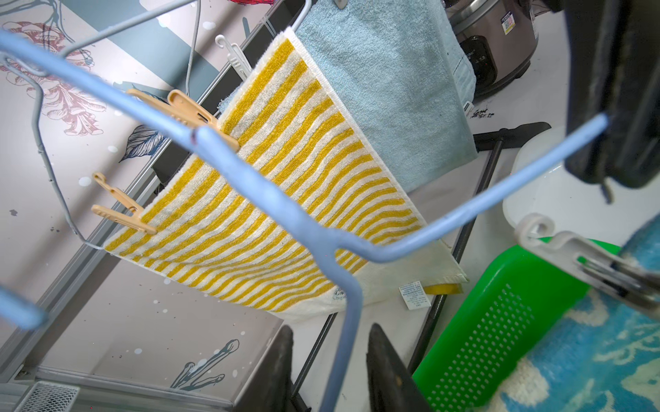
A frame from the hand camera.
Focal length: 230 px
Operator: The point at <394, 18> and the point at <114, 42>: which of them is farther from the lens?
Robot: point at <114, 42>
Operator: How far into the scene is the point at <508, 314>, counting from the camera in cm? Digits only.
Robot: 25.1
Operator: From where this photo was taken, how far away is the point at <420, 103> in cm? Digits only.
Robot: 34.6
Operator: Which of the point at <104, 26> or the point at <373, 212> is the shorter distance from the camera?
Robot: point at <373, 212>
Operator: Judging from the image, how far is the point at <104, 26> from the point at <434, 170> in cm? Digits only.
Robot: 61.7
Operator: Find the depth of the point at <434, 170>. Measure in cm. Digits only.
Robot: 39.9
